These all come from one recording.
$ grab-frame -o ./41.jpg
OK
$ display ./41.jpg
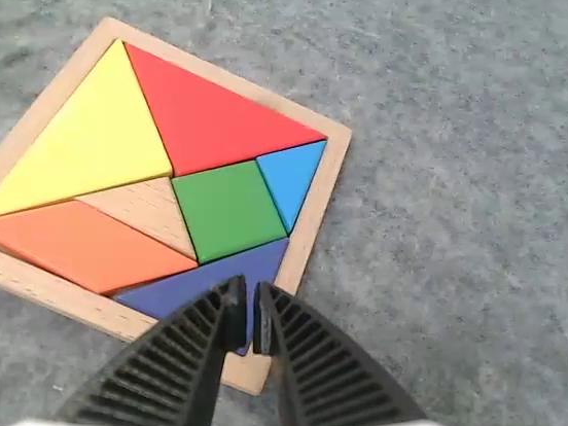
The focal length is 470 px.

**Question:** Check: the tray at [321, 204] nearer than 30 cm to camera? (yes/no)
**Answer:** yes

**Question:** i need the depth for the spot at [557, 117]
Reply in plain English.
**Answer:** 25.2 cm or so.

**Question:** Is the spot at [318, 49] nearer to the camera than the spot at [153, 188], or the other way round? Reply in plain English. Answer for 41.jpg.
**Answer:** The spot at [153, 188].

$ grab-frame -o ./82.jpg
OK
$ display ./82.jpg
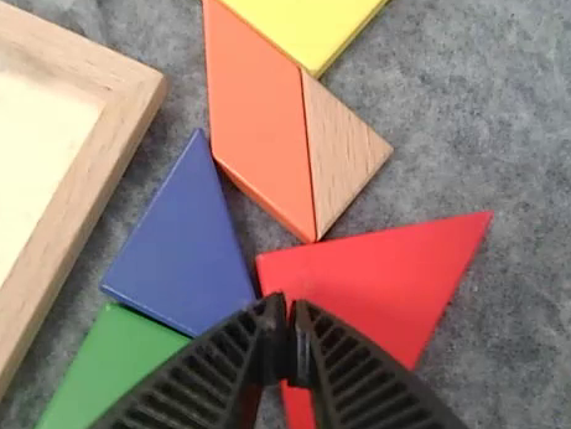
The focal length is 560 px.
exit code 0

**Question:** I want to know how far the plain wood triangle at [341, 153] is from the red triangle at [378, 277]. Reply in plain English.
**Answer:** Best guess: 3.6 cm.

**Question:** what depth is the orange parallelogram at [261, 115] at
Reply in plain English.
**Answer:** It's 15.3 cm away.

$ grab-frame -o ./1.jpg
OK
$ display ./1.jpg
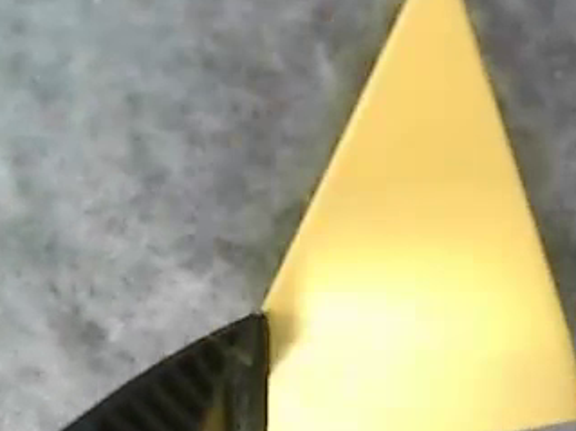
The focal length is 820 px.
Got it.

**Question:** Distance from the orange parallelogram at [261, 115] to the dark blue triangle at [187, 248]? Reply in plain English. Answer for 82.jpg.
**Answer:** 4.1 cm or so.

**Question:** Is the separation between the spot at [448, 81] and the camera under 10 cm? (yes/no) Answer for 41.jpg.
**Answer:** no

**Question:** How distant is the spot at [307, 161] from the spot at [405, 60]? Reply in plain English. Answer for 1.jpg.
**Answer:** They're about 2.0 cm apart.

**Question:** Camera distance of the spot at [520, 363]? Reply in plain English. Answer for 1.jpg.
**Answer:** That's 11.8 cm.

